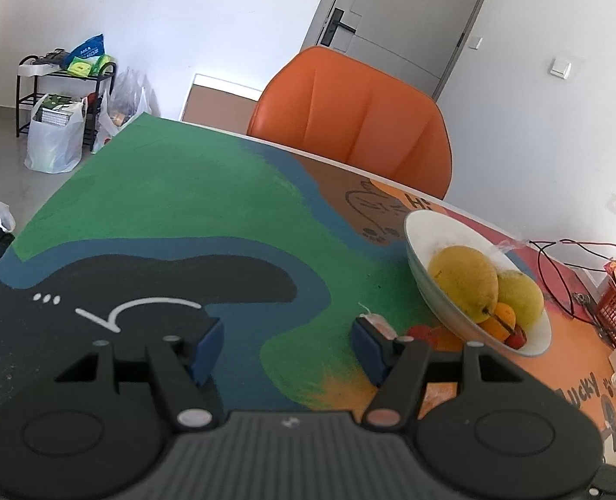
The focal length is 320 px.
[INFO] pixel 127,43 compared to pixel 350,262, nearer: pixel 350,262
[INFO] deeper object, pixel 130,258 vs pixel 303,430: pixel 130,258
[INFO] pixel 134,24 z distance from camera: 125.2 cm
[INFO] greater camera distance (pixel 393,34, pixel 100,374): pixel 393,34
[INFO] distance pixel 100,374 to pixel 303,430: 5.5 cm
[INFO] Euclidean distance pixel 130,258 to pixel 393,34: 189.9 cm
